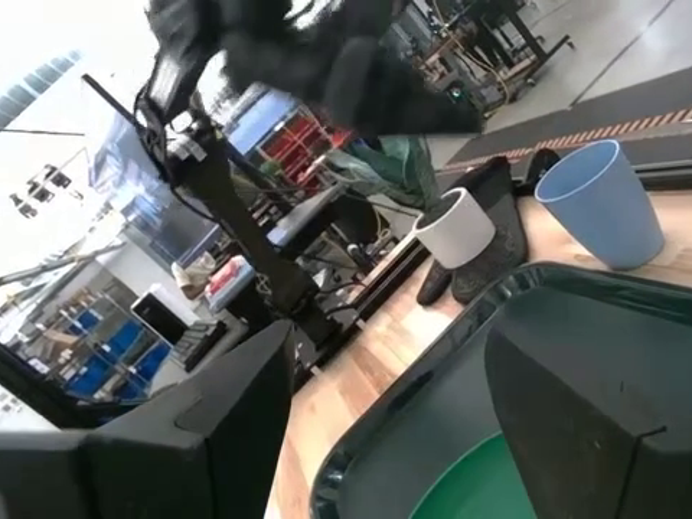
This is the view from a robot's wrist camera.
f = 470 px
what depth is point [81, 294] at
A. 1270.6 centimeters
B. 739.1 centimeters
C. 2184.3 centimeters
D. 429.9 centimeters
D. 429.9 centimeters
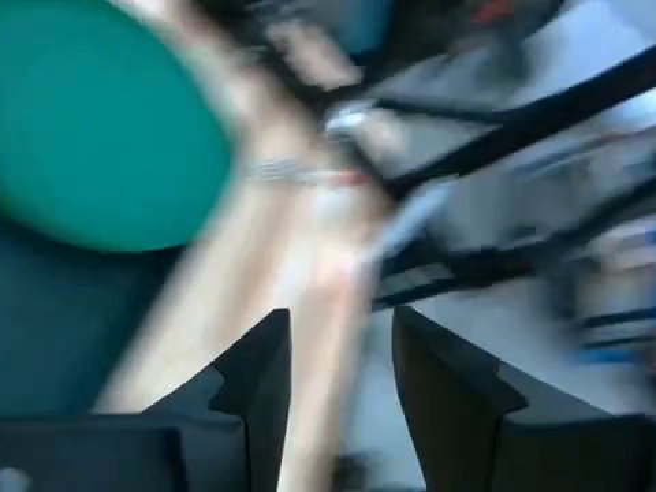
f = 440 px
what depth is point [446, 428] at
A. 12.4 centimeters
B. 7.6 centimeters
B. 7.6 centimeters
